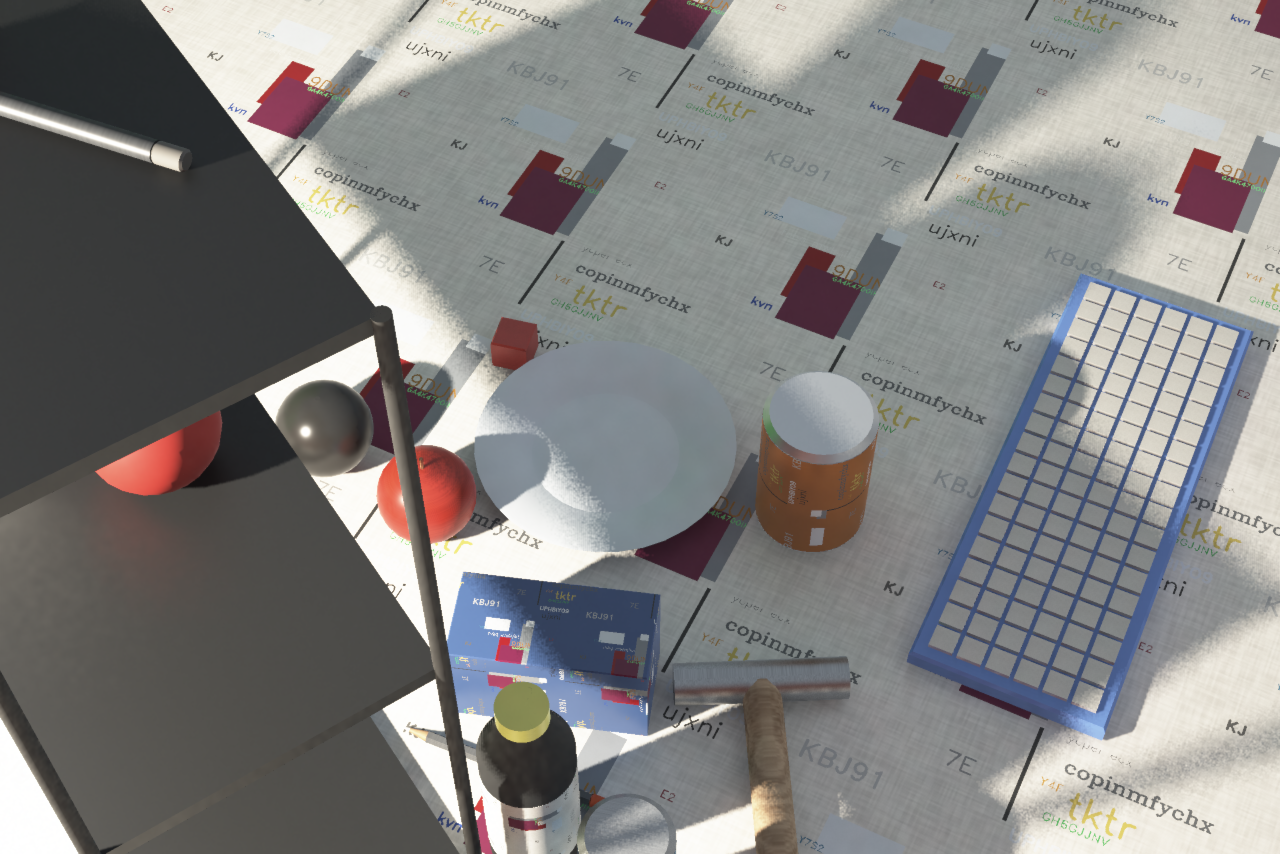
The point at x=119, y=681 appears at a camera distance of 90 centimetres.
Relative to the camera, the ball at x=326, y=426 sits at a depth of 126 centimetres.
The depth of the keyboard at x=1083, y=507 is 127 centimetres.
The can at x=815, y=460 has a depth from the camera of 118 centimetres.
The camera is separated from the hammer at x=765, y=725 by 116 centimetres.
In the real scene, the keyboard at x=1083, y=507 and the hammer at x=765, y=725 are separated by 28 centimetres, point to point.
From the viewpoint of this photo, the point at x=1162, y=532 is 126 centimetres away.
